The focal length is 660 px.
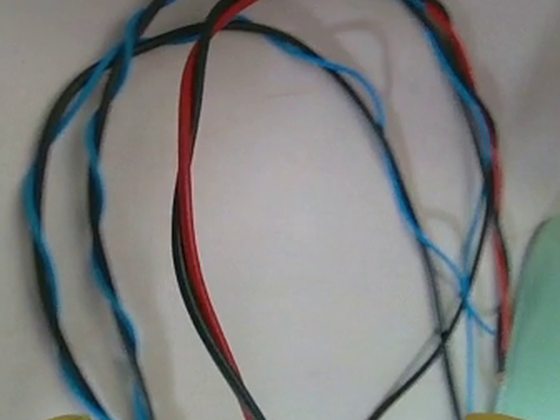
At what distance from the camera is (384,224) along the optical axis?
0.268 meters

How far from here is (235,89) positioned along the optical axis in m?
0.214

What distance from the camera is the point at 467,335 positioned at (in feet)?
1.038

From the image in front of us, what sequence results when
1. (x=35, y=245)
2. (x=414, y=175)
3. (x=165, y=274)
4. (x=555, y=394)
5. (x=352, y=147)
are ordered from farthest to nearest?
1. (x=555, y=394)
2. (x=414, y=175)
3. (x=352, y=147)
4. (x=165, y=274)
5. (x=35, y=245)

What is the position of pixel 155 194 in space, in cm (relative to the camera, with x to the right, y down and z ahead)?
(-3.8, -0.5, 20.0)

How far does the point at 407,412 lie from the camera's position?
11.56 inches

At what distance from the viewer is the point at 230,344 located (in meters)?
0.225

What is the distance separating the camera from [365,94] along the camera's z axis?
0.827 ft

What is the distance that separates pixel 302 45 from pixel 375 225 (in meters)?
0.081

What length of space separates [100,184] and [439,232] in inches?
6.43

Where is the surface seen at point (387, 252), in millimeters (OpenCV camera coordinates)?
(44, 17, 272)

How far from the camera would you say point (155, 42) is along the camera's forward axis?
190 mm

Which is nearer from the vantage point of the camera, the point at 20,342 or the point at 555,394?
the point at 20,342

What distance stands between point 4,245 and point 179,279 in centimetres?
5.3

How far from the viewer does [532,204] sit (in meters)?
0.340

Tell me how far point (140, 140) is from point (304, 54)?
68mm

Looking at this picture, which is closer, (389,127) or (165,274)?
(165,274)

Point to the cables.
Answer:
(95,152)
